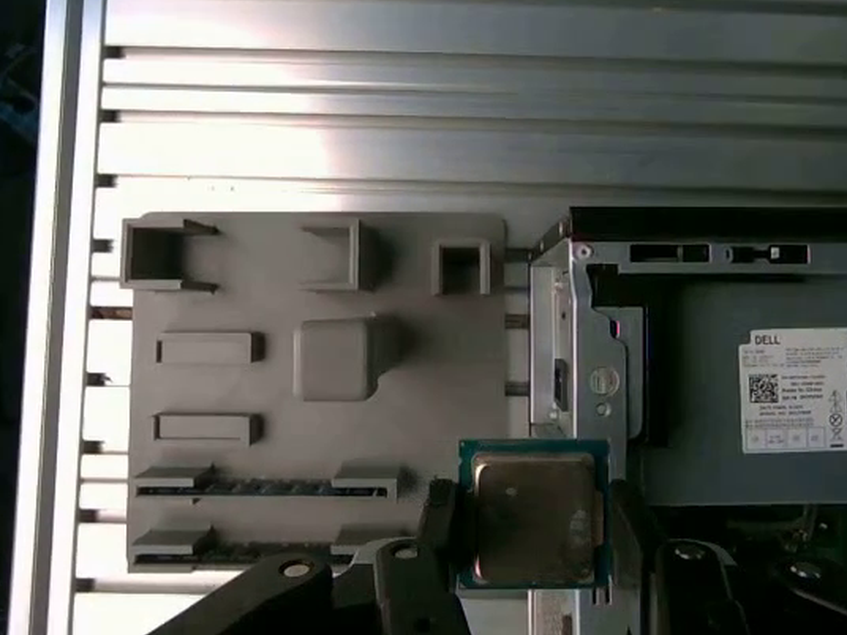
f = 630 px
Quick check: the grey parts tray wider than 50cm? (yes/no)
no
